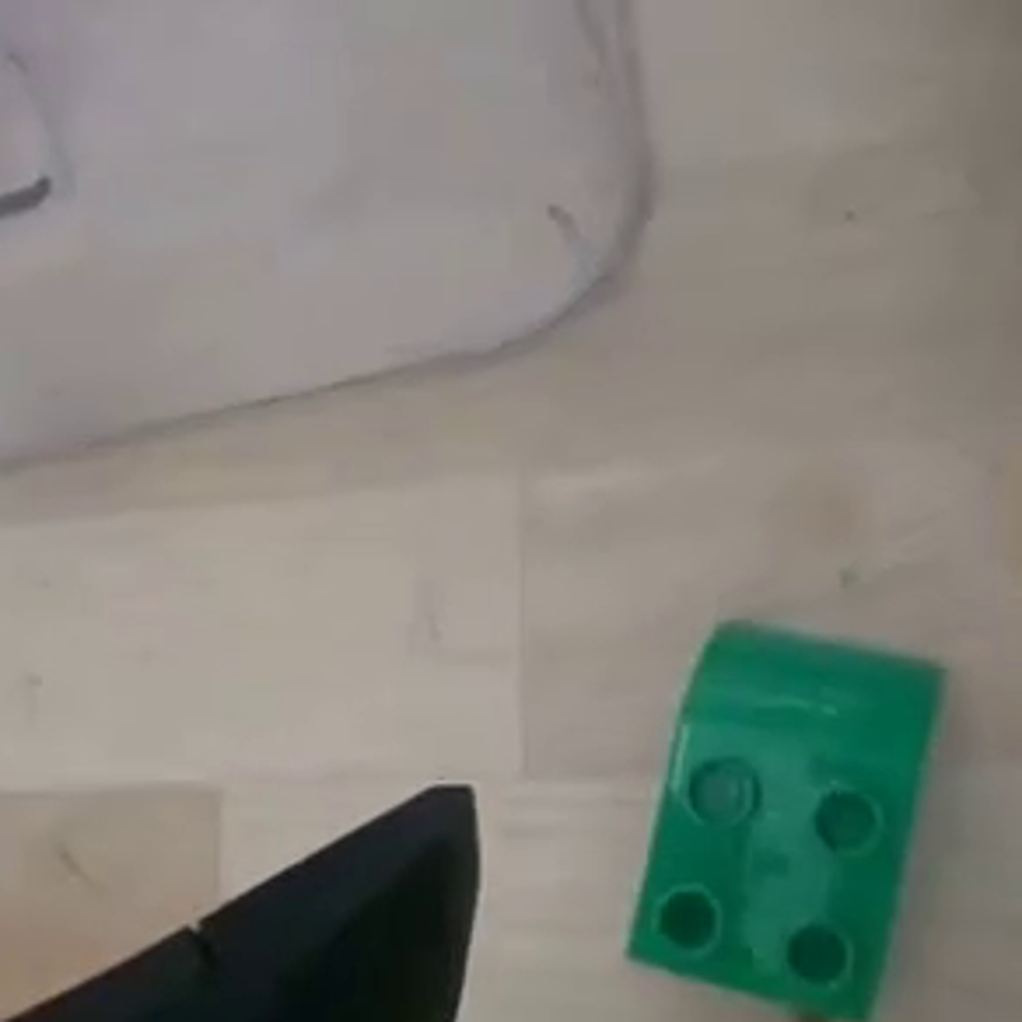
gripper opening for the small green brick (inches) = 1.3
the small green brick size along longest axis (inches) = 1.9
